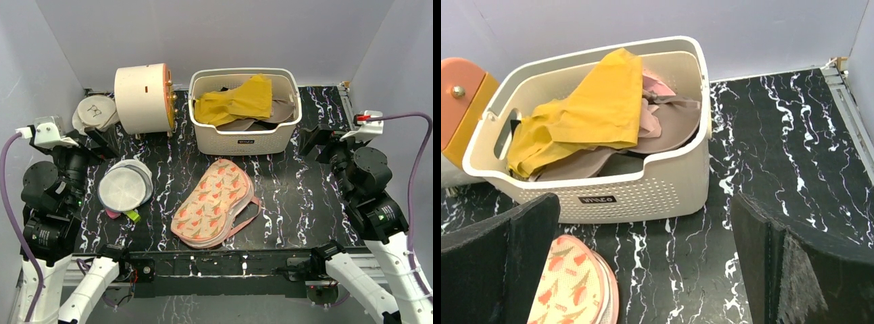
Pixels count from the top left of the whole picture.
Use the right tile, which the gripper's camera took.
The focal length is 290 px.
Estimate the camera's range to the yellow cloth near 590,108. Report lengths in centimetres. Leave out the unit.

44.7

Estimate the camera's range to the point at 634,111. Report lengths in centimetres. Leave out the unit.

42.0

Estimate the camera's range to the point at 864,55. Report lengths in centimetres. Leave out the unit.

57.5

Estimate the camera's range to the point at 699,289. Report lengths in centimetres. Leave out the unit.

43.8

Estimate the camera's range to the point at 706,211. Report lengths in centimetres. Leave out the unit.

50.9

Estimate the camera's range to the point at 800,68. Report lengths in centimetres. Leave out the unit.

67.7

